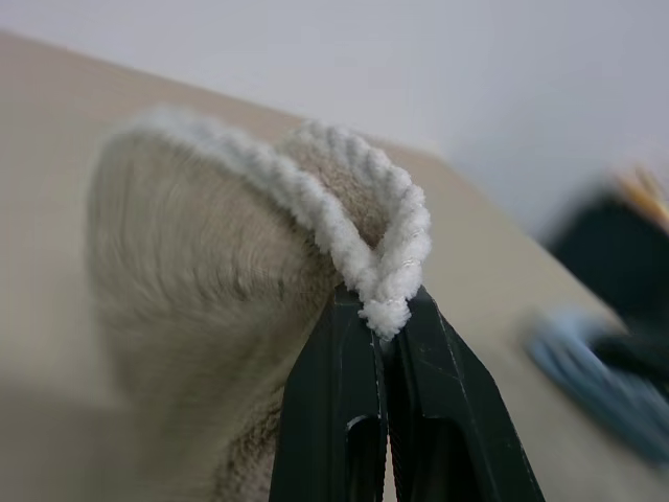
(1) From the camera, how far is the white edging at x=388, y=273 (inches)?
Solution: 3.1 inches
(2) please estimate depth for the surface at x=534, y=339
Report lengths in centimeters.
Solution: 41.9 centimeters
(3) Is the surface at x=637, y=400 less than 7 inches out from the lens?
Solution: Nope
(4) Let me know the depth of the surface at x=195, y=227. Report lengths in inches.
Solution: 4.2 inches
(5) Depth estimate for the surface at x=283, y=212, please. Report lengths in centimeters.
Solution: 9.9 centimeters
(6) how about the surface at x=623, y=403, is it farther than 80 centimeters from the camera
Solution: Nope
